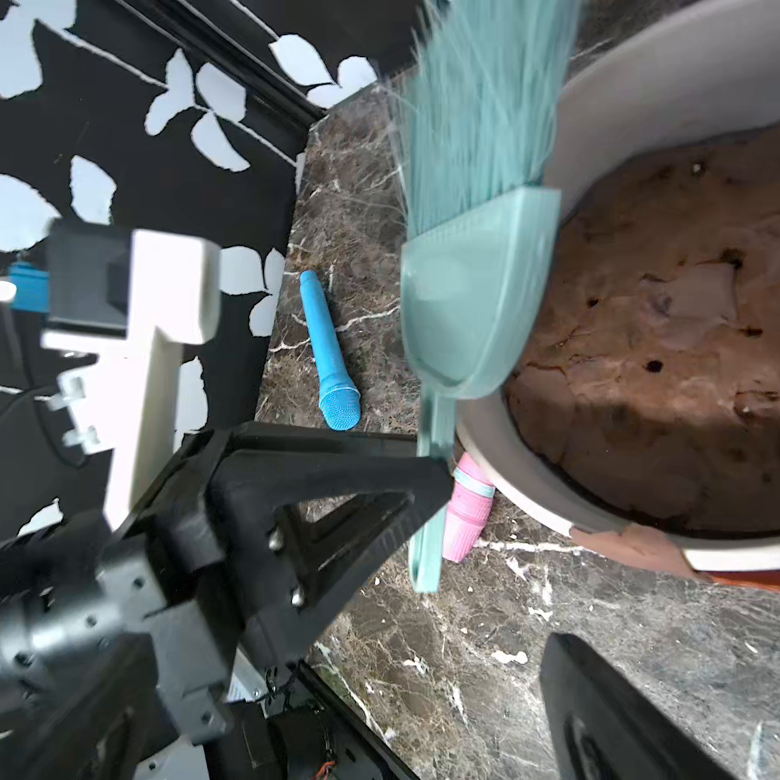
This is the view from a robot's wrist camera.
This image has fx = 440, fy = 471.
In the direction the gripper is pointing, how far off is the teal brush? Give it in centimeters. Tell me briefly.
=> Still 8.9 centimeters.
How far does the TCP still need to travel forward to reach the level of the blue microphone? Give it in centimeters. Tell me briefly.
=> Something like 38.6 centimeters.
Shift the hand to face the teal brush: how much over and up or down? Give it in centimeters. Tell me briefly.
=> The offset is 3.8 centimeters right and 10.3 centimeters up.
